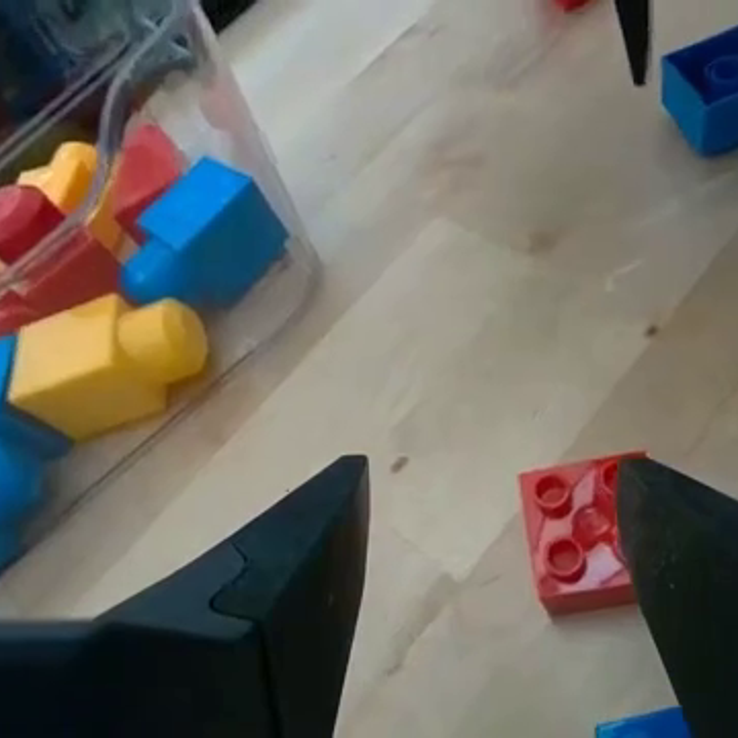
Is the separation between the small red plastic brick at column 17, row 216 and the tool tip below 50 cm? yes
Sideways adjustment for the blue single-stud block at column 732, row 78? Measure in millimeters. right: 92
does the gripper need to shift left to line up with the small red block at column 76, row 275 yes
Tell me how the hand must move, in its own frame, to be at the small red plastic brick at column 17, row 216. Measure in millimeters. left: 153, then up: 29, then forward: 137
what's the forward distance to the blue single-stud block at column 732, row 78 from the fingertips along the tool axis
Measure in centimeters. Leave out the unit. 14.5
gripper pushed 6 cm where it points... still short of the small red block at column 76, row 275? yes
